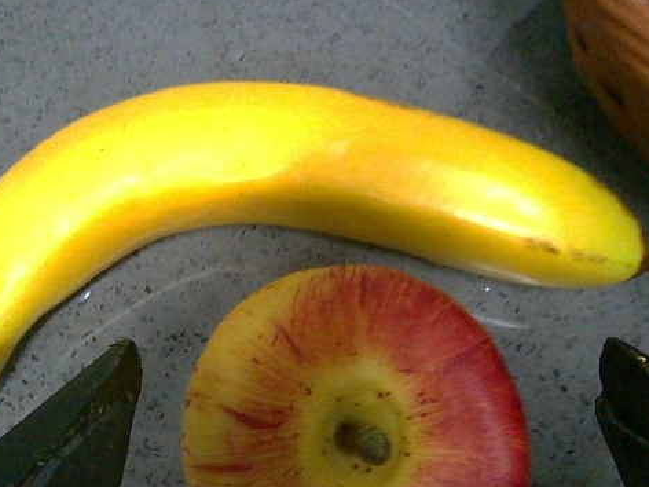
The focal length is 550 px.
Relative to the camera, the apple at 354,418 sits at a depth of 9.0 cm.
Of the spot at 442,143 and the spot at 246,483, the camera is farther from the spot at 442,143.
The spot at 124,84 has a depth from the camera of 19.5 cm.
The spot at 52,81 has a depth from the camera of 19.7 cm.
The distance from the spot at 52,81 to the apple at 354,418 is 17.4 cm.
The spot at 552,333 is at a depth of 15.5 cm.
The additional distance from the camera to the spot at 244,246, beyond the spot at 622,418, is 7.8 cm.
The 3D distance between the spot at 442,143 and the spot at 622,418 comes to 7.2 cm.
